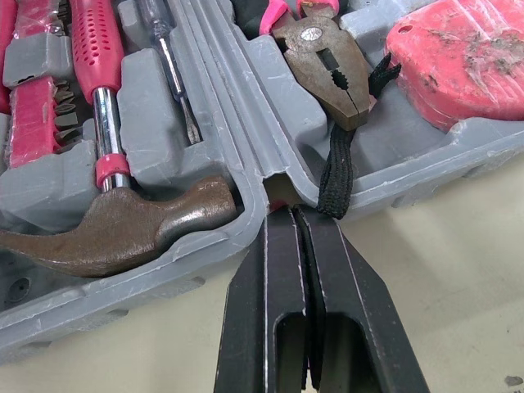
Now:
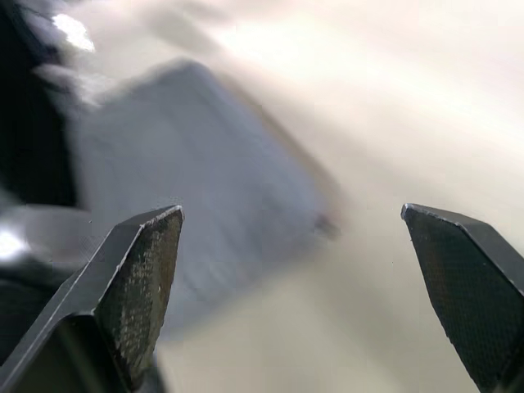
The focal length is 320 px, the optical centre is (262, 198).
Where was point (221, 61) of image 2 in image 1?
out of view
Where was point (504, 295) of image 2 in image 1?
on the gripper
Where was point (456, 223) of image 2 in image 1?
on the gripper
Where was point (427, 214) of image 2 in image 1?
on the gripper
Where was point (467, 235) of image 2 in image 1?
on the gripper
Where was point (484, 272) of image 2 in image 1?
on the gripper
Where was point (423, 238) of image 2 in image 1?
on the gripper
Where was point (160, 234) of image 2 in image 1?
on the gripper
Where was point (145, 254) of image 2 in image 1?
on the gripper
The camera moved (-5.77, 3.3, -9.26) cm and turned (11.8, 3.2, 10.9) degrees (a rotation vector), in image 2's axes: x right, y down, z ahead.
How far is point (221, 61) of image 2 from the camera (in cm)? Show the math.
Match in image 1: out of view, so can't triangulate
Depth by eye ≈ 33.4 cm
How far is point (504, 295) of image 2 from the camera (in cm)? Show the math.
Match in image 1: it moves with the camera, so can't triangulate
Depth by eye ≈ 5.9 cm
